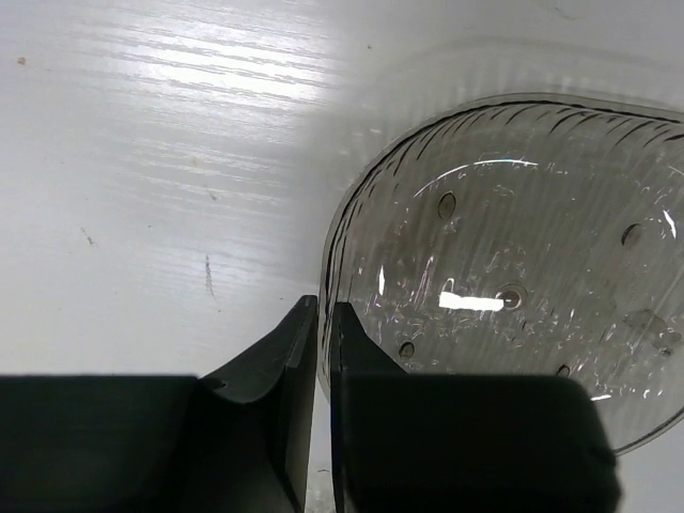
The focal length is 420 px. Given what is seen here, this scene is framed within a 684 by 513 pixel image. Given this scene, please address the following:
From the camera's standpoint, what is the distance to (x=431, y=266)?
0.501 ft

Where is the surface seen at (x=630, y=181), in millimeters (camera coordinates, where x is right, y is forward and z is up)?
(94, 136, 26)

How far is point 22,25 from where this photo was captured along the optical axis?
12.5 centimetres

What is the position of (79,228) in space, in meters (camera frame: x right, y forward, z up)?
(-0.098, 0.155, 0.012)

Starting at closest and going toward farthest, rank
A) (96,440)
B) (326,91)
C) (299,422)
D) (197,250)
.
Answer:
(96,440) < (299,422) < (326,91) < (197,250)

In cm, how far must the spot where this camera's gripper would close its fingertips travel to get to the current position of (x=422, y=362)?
5.0

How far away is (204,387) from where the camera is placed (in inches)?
1.44

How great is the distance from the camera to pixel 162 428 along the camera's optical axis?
32 mm

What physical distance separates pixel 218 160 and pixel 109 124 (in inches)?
1.46

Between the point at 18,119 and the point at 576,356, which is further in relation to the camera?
the point at 576,356

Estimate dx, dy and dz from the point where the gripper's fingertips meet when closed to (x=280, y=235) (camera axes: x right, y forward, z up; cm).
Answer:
(-1.6, 0.2, 2.6)

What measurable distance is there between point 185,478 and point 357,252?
0.124 metres

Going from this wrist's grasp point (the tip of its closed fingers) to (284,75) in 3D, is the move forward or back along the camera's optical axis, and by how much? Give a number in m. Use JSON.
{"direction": "back", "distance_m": 0.021}

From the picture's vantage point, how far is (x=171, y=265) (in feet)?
0.525

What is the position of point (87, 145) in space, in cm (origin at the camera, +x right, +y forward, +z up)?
(-8.6, 14.1, 3.9)

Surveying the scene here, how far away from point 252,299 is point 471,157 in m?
0.096

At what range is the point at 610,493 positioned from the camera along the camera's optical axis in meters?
0.030

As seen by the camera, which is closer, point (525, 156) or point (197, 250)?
point (525, 156)

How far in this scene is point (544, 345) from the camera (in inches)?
6.42

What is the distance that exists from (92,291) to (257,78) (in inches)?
4.25

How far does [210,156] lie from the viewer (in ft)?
0.461

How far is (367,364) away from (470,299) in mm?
82

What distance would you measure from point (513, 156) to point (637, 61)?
4.1 centimetres

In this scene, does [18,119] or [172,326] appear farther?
[172,326]

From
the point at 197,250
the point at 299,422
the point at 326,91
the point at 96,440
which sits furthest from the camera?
the point at 197,250

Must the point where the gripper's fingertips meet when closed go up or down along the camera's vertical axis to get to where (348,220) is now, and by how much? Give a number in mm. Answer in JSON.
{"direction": "up", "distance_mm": 31}

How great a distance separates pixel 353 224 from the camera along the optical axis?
149 millimetres
